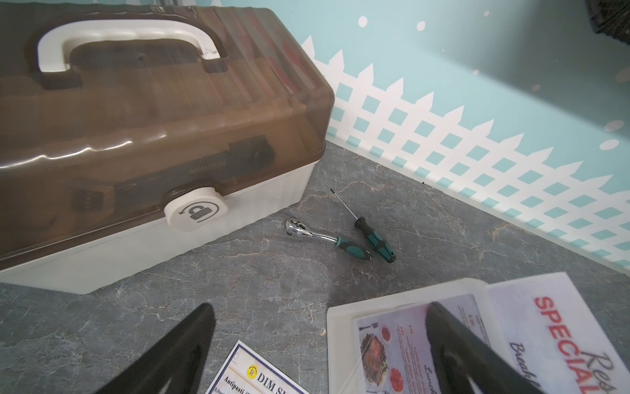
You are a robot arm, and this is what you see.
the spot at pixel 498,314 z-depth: 15 centimetres.
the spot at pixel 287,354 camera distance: 28 centimetres.
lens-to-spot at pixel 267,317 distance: 30 centimetres.
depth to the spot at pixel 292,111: 20 centimetres.
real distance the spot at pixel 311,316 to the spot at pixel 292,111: 26 centimetres.
